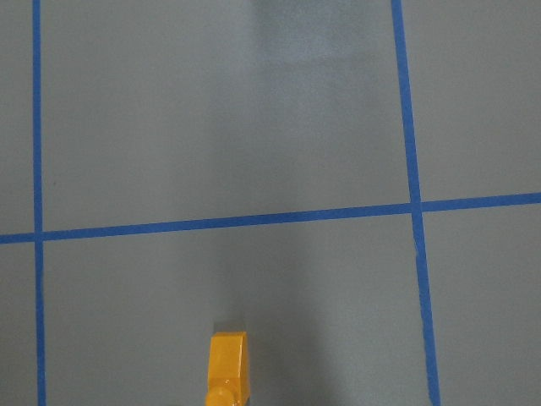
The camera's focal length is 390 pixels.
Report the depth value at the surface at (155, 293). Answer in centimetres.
40.9
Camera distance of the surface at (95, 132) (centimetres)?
43.0
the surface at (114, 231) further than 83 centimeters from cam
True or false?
false
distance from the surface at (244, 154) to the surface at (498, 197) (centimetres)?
25.0
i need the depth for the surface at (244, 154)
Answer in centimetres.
40.7
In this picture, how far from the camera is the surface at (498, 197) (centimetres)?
37.2
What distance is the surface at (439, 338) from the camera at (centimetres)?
37.0
